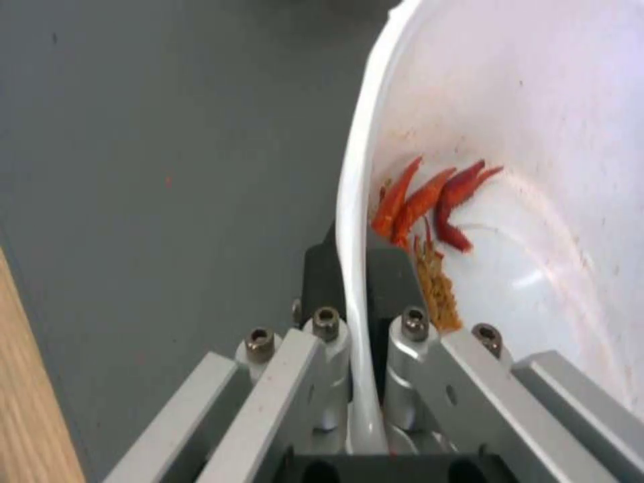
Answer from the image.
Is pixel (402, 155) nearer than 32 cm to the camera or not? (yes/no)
yes
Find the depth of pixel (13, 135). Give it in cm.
18.7 cm
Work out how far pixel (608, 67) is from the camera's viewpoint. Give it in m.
0.164 m
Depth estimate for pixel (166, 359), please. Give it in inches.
6.4 in
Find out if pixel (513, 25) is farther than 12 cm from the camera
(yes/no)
yes
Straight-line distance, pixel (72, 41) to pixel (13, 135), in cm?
6.2 cm
